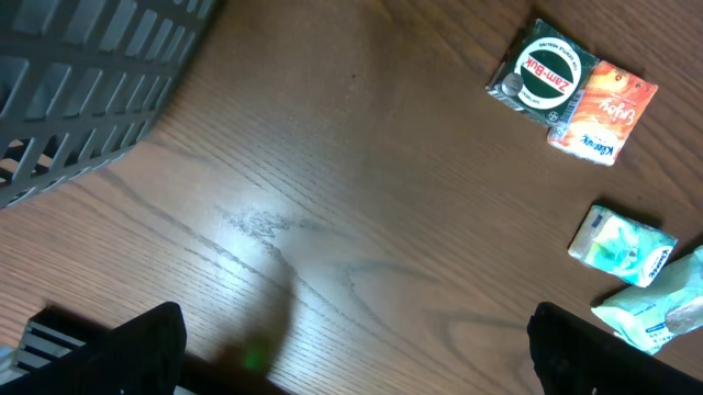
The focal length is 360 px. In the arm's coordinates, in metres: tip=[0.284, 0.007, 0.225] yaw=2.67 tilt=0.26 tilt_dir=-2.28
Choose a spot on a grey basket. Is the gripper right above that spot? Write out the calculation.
Grey basket: at (96, 53)
Where the gripper would land: (337, 182)
Offset right in the picture ≈ -0.116 m
Offset up in the picture ≈ 0.084 m
Picture right, in the arm's axes = (cos(yaw), sin(yaw)) = (cos(2.67), sin(2.67)) = (-0.891, 0.454)
Picture up, in the arm's axes = (-sin(yaw), cos(yaw)) = (-0.454, -0.891)
Move = offset right × picture right + offset up × picture up = -0.116 × (-0.891, 0.454) + 0.084 × (-0.454, -0.891) = (0.065, -0.128) m
Target = tip + move = (0.284, 0.007) + (0.065, -0.128) = (0.349, -0.121) m
Distance to move = √(0.065² + (-0.128)²) = 0.144 m
Lined up (within 0.02 m)? 0.144 ≥ 0.02, so no
